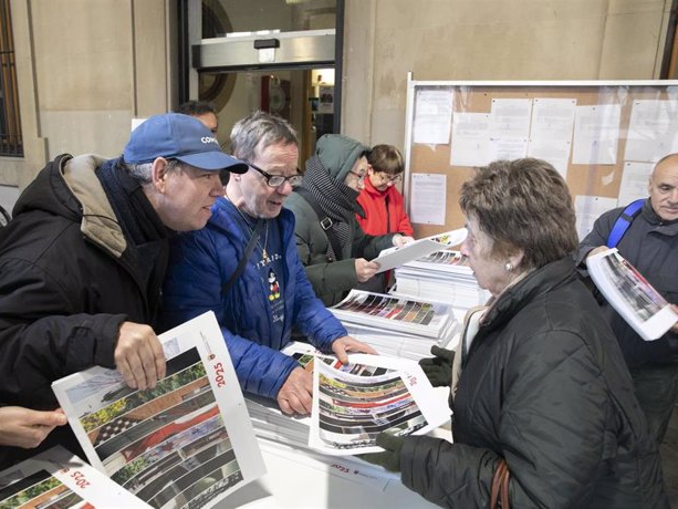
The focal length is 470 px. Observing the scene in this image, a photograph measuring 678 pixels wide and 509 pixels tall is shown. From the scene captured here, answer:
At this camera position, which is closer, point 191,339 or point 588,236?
point 191,339

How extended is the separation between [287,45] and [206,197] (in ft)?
11.5

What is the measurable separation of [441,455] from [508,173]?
24.8 inches

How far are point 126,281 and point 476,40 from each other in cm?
325

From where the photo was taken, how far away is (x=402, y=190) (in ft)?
12.0

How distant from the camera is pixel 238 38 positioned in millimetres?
4469

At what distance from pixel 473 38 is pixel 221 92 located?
2.91 meters

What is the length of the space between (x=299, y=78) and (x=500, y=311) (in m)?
4.49

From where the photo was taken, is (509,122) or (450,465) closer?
(450,465)

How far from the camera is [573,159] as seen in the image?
10.2ft

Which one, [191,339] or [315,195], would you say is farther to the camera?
[315,195]

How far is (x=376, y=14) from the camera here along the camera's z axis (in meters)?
3.71

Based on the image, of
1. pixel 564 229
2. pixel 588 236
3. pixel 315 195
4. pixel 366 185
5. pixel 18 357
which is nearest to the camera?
pixel 18 357

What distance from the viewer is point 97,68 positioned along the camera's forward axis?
5.08 meters

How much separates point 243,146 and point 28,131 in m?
5.53

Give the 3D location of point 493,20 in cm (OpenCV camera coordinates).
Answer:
(110, -167, 337)

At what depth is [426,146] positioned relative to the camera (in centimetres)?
346

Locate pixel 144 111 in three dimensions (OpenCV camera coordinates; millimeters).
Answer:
(-2070, -1522, 4909)

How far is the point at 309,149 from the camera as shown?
17.7 ft

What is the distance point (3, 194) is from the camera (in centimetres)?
607

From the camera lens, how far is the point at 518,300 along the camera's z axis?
1014mm

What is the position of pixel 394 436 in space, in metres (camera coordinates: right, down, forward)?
(0.12, 0.39, 1.01)

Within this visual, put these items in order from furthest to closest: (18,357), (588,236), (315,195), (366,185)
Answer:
(366,185) > (588,236) > (315,195) > (18,357)
